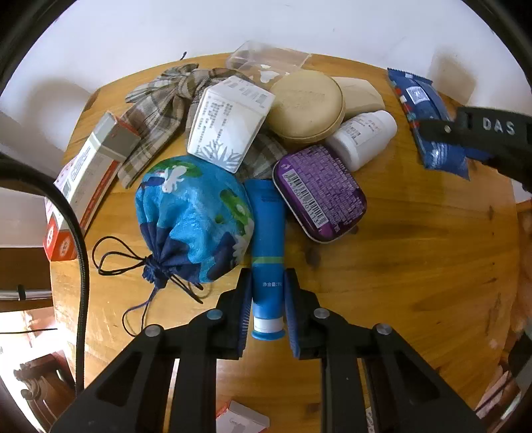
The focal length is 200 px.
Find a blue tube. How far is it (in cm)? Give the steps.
Position in the image: (268, 246)
Endpoints: (251, 260), (283, 258)
Span in the image = sqrt((283 - 251)**2 + (260 - 258)**2) = 32 px
Actual span ~ 1.9 cm
Distance = focal length * actual span / span in the image = 200 * 1.9 / 32 = 11.9 cm
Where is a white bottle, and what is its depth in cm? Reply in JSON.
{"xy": [362, 140], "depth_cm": 11.4}
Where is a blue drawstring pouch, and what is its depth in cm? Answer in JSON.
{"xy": [196, 220], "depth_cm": 9.2}
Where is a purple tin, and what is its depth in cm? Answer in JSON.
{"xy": [319, 193], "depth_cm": 11.0}
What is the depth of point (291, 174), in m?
0.111
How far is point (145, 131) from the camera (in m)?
0.145
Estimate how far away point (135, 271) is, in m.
0.141
